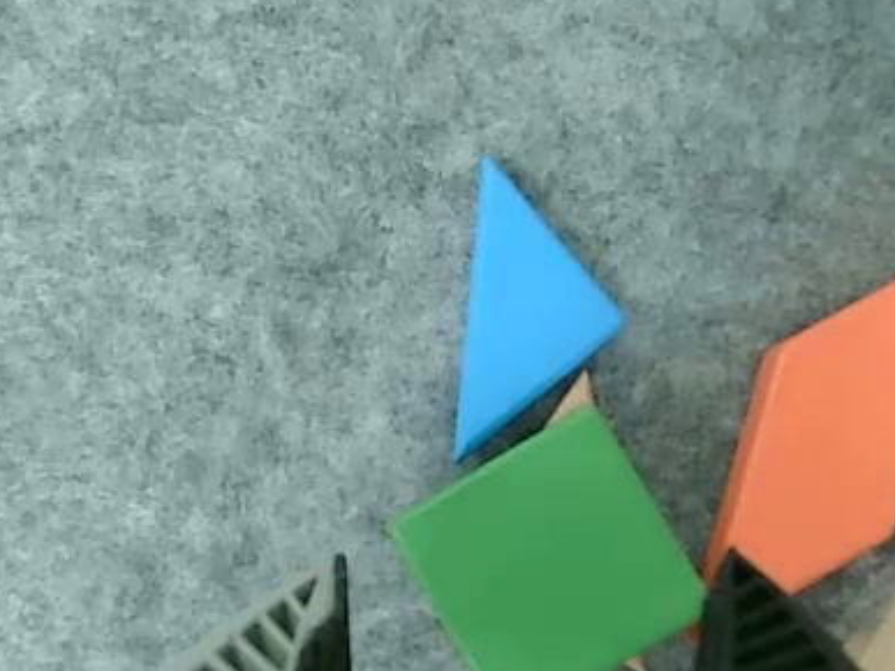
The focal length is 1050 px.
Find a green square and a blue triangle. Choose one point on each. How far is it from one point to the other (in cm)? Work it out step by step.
Green square: pixel (553, 570), depth ~ 13.9 cm
Blue triangle: pixel (540, 311), depth ~ 14.6 cm
Gap across the image ~ 3.5 cm
Depth gap = 14.6 - 13.9 = 0.7 cm
Straight-line distance = sqrt(gap across the image**2 + depth gap**2) = sqrt(3.5**2 + 0.7**2) = 3.6 cm
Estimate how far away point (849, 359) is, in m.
0.15
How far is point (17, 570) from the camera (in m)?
0.15
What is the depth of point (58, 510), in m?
0.15
